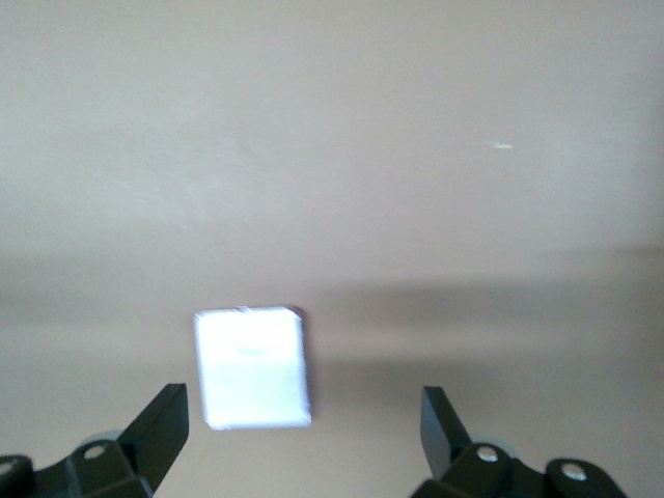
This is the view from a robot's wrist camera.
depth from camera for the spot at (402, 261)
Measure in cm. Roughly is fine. 30 centimetres.
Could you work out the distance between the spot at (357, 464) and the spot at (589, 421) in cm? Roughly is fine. 18 centimetres.
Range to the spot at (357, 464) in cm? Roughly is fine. 30 centimetres.
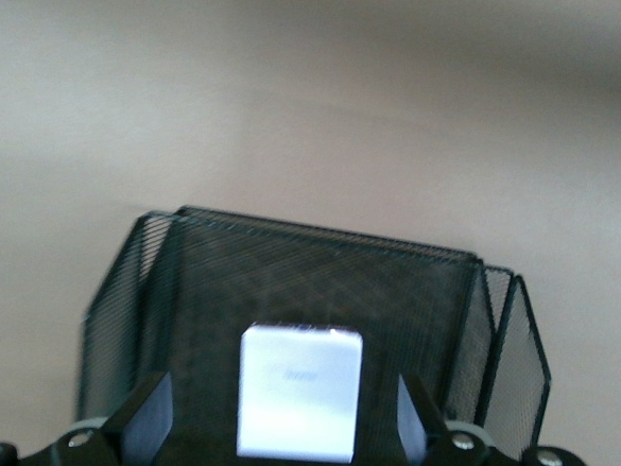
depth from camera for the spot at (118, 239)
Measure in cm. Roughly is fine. 32 centimetres.
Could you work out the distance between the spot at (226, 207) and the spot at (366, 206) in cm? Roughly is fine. 11 centimetres.
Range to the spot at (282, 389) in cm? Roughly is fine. 26 centimetres.
